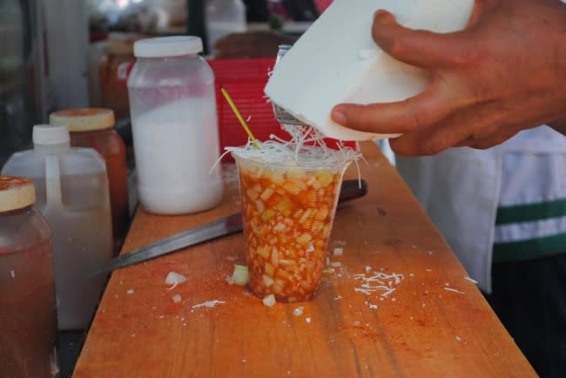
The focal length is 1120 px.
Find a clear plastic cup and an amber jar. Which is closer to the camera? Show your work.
Clear plastic cup: at (286, 226), depth ≈ 106.8 cm
Amber jar: at (111, 153), depth ≈ 131.2 cm
Comparison: 106.8 < 131.2
Closer: clear plastic cup
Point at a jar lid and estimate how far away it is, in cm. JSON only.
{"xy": [167, 46], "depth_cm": 125.8}
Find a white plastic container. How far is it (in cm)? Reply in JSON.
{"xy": [175, 126], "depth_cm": 128.9}
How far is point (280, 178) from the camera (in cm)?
105.6
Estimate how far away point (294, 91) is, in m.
1.022
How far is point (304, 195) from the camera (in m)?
1.059
